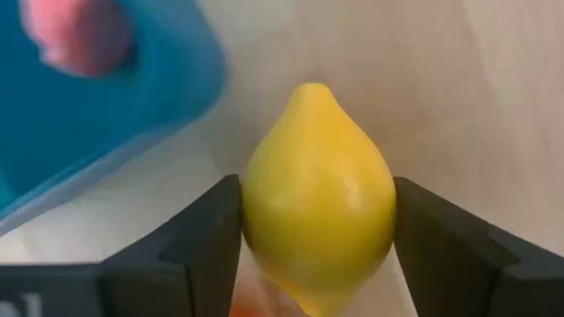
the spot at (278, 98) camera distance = 0.130 m
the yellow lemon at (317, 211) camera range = 0.089 m
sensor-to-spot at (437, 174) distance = 0.126 m
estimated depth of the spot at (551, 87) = 0.116 m
